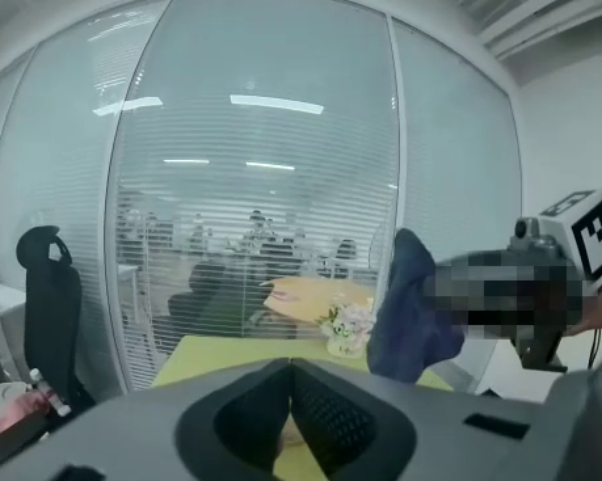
depth from camera for the point at <105, 292> 0.524 m.
the depth at the point at <179, 201>? 0.600 m.
What distance separates the point at <105, 292> from the point at <131, 192>? 0.392 m.
